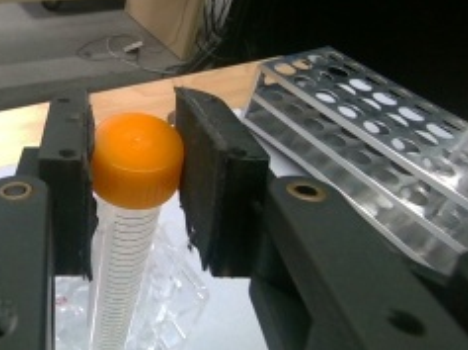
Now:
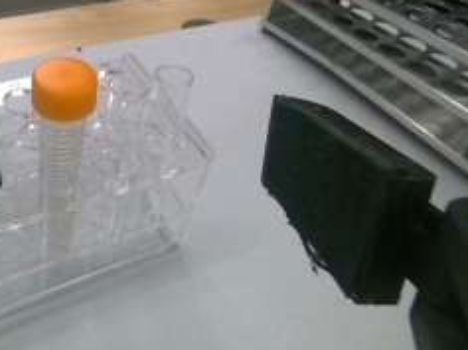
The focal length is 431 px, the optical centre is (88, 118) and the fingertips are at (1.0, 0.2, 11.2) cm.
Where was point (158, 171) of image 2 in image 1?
[161, 314]
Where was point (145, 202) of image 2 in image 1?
[148, 333]
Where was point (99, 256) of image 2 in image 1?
out of view
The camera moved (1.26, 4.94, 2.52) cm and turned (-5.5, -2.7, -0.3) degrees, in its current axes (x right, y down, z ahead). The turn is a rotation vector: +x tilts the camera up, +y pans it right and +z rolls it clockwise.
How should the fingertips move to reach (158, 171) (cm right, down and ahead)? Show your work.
Match in image 1: (161, 314)
Lens distortion: small
With the camera's turn undone = (161, 314) rotated by (5.5, 2.7, 0.3) degrees = (178, 268)
Disparity in y = 268 - 171 = 97 px
Pixels from centre = 268 - 118 = 150 px
Depth = (focal length * move down - pixels from centre * move ahead) / disparity = (431 * 4.94 - 150 * 2.52) / 97 = (2129.14 - 378) / 97 = 1751.14 / 97 = 18.1 cm
Right of the camera = (x - centre x) * depth / focal length = (158 - 88) * 18.1 / 431 = 2.9 cm
Down from the camera = (y - centre y) * depth / focal length = (171 - 118) * 18.1 / 431 = 2.2 cm
From the fingertips = (right, down, depth) - fingertips = (2.9, 2.2, 18.1) - (1.0, 0.2, 11.2) = (1.9, 2.0, 6.9) cm
Is that point where the fingertips would close? no
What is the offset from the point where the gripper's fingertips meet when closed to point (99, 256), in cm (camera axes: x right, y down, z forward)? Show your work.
Match in image 1: out of view, so can't triangulate
Depth ~ 21.0 cm
Right of the camera = (x - centre x) * depth / focal length = (99 - 88) * 21.0 / 431 = 0.5 cm
Down from the camera = (y - centre y) * depth / focal length = (256 - 118) * 21.0 / 431 = 6.7 cm
From the fingertips = (right, down, depth) - fingertips = (0.5, 6.7, 21.0) - (1.0, 0.2, 11.2) = (-0.5, 6.5, 9.8) cm
Is that point where the fingertips would close? no
